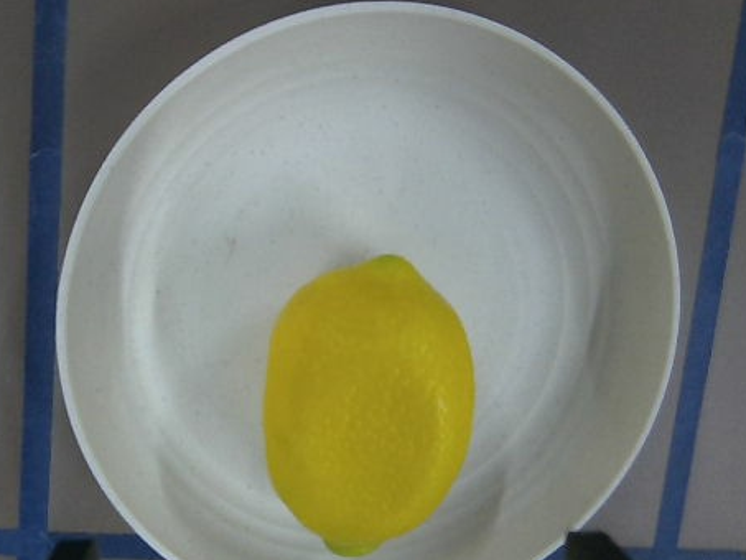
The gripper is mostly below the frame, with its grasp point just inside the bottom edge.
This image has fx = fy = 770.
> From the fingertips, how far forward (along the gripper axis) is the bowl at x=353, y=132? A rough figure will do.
About 10 cm
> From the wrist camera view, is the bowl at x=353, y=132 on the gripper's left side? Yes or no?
No
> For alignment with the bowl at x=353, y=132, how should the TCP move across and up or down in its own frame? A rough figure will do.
Right by 1 cm; up by 9 cm
